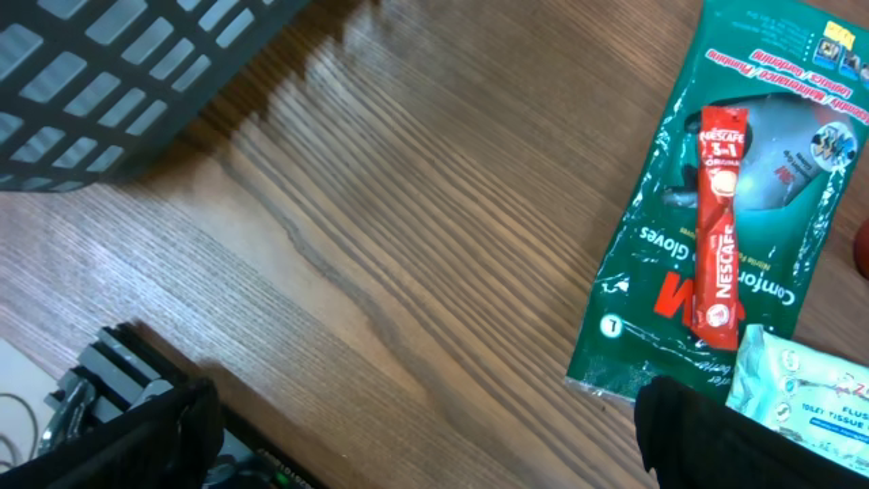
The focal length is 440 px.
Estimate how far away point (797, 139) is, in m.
0.285
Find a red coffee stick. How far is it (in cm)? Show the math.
Position in the image: (725, 121)
Edges: (714, 346), (724, 107)
Apparent span = sqrt((724 - 714)^2 + (346 - 107)^2) = 239 px
Real span ≈ 15.4 cm
Depth = focal length * real span / apparent span = 440 * 15.4 / 239 = 28.4 cm
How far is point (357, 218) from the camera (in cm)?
30.1
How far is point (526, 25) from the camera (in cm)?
30.7
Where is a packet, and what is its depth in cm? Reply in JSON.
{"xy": [777, 60], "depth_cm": 28.8}
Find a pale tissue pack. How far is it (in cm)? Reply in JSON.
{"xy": [797, 391], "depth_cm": 26.5}
